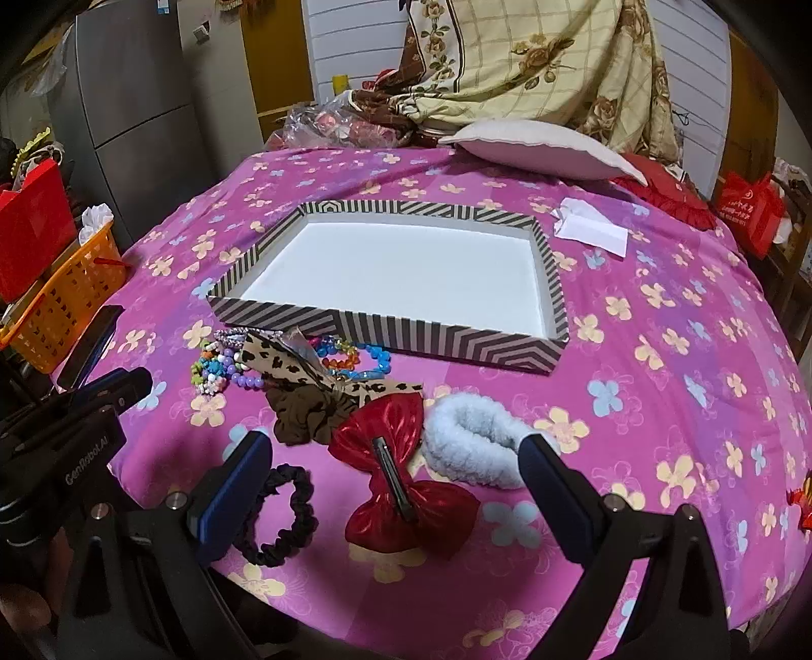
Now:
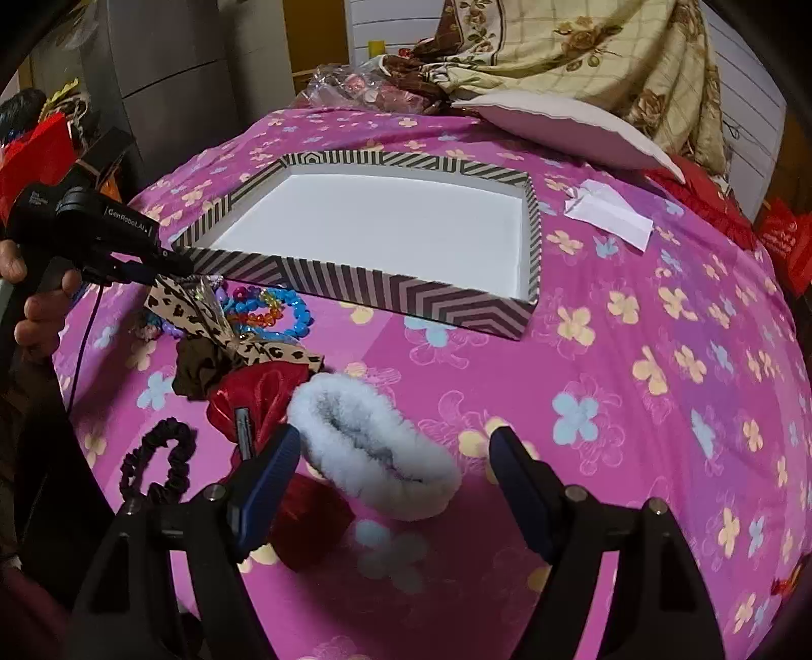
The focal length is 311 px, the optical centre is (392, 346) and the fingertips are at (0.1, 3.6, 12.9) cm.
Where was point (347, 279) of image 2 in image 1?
[405, 331]
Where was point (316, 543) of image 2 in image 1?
[461, 530]
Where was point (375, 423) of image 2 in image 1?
[499, 422]
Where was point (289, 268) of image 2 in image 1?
[346, 321]
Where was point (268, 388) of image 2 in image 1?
[393, 417]
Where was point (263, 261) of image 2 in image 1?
[318, 314]
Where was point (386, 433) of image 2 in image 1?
[508, 427]
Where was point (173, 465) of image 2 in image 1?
[298, 508]
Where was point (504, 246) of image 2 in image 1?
[522, 288]
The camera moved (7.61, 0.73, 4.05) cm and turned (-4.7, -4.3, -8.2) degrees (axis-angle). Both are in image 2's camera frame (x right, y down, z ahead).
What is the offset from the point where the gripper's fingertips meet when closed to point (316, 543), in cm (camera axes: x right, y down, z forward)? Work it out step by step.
Match in image 1: (461, 530)
Lens distortion: too large to triangulate
Depth by eye ~ 12.7 cm
Right of the camera ~ -3.7 cm
Down from the camera ~ 9.7 cm
Offset = (right, down, depth) - fingertips = (-3.7, 9.7, 12.7) - (0.1, 3.6, 12.9) = (-3.8, 6.1, -0.2) cm
Would the fingertips close on that exact spot? no
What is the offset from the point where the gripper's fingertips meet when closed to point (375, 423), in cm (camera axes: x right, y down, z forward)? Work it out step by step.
Match in image 1: (499, 422)
Lens distortion: small
Corrected for the turn = (499, 422) rotated by (4.7, 4.3, 8.2) degrees = (513, 413)
Shift in x = 513 - 375 = 138 px
Pixels from centre = 513 - 392 = 121 px
Depth = (focal length * move right - pixels from centre * move ahead) / shift = (311 * 7.61 - 121 * 4.05) / 138 = (2366.71 - 490.05) / 138 = 1876.66 / 138 = 13.6 cm
Right of the camera = (x - centre x) * depth / focal length = (375 - 392) * 13.6 / 311 = -0.7 cm
Down from the camera = (y - centre y) * depth / focal length = (423 - 346) * 13.6 / 311 = 3.4 cm
Offset = (right, down, depth) - fingertips = (-0.7, 3.4, 13.6) - (0.1, 3.6, 12.9) = (-0.8, -0.2, 0.7) cm
Would the fingertips close on that exact spot? maybe
